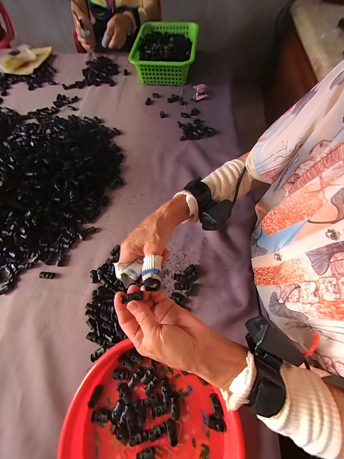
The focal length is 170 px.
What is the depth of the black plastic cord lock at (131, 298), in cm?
20.7
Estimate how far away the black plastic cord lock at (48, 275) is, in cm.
35.6
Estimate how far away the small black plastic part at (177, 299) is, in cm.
33.2
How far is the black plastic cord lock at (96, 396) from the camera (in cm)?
27.6
